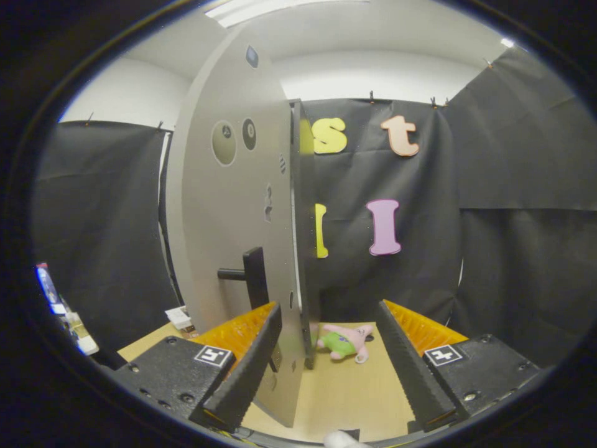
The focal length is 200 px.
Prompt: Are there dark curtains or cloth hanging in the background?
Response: Yes, there are.

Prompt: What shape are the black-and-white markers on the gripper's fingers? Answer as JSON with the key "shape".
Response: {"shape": "square"}

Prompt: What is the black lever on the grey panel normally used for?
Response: It is normally used for opening and closing a door.

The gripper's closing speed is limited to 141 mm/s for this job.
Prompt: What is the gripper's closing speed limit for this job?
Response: 141 mm/s

Prompt: Say the depth of the small pink plush toy @ [347, 341]. Tell me briefly.
Response: 58.6 centimeters or so.

